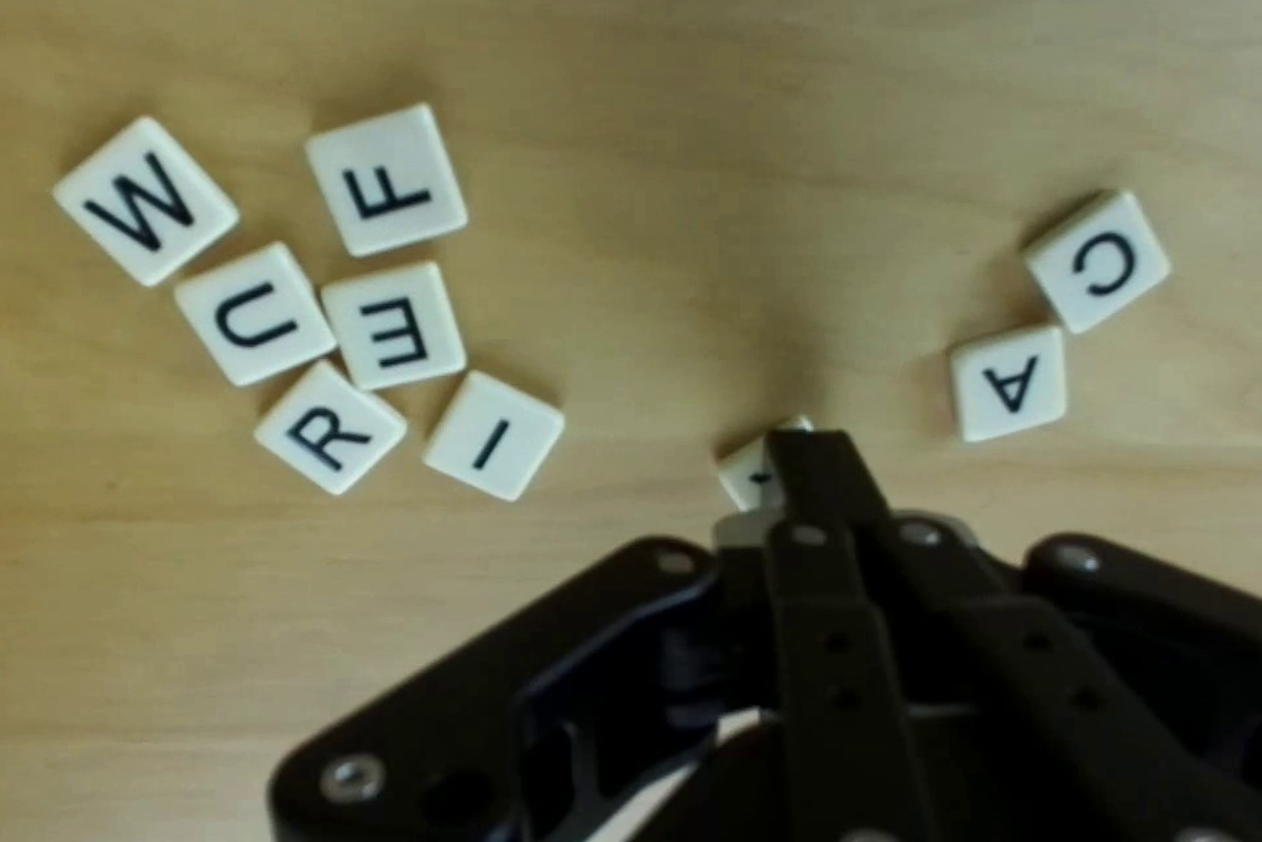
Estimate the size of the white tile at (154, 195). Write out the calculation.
True span ≈ 1.9 cm
Edges: (101, 246), (193, 160)
Apparent span = √((193 - 101)² + (246 - 160)²) = 126 px
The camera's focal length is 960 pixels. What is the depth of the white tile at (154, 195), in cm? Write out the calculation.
Depth = focal length · true span / apparent span = 960 · 1.9 / 126 = 14.5 cm
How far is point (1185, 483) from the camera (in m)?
0.186
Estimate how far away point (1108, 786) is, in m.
0.076
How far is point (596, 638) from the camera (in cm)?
10.5
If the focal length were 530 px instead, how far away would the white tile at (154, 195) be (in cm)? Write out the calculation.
Depth = focal length · true span / apparent span = 530 · 1.9 / 126 = 8.0 cm
